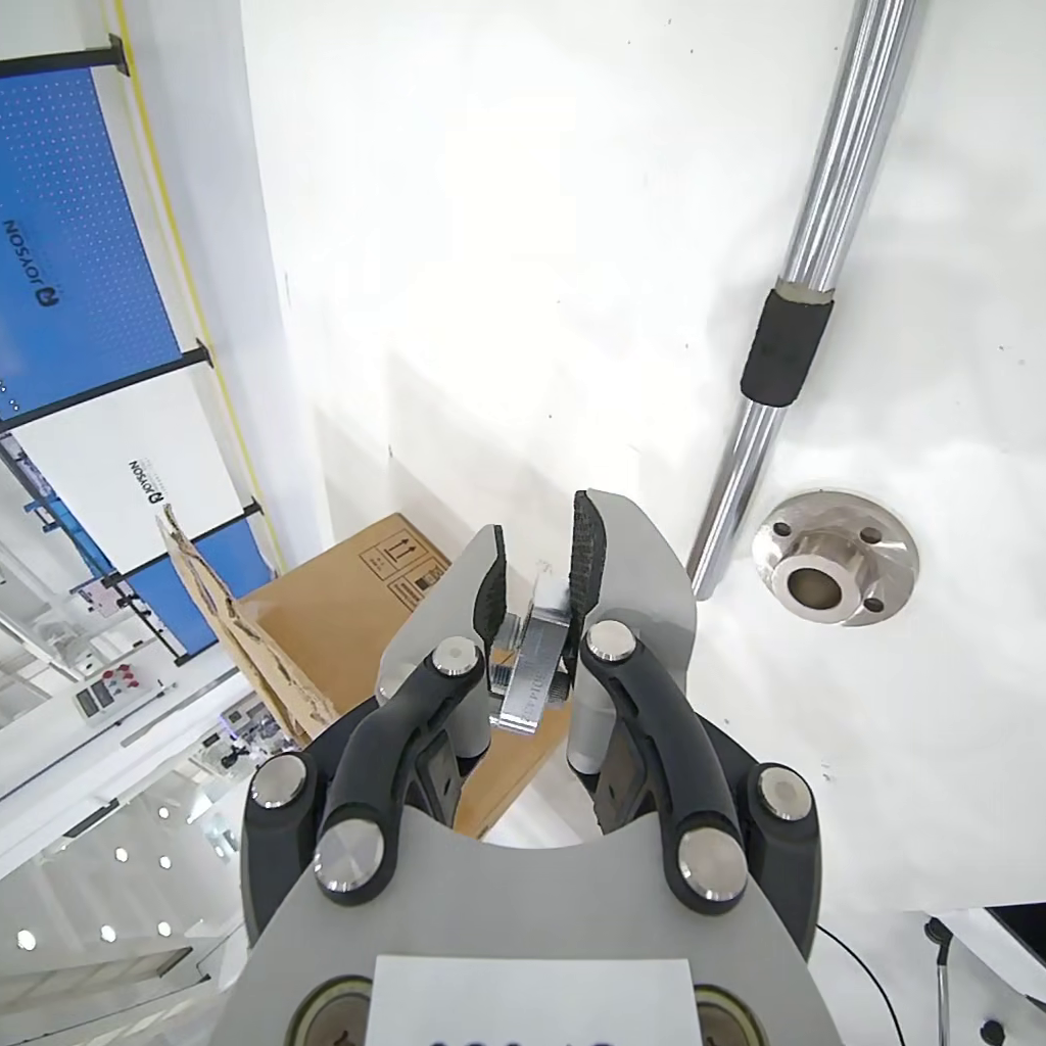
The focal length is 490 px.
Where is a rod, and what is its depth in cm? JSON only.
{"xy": [859, 113], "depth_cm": 10.5}
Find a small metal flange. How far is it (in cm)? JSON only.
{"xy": [837, 560], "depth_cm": 16.4}
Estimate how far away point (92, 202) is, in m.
1.98
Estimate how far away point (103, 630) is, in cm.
425.8
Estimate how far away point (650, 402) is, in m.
0.20
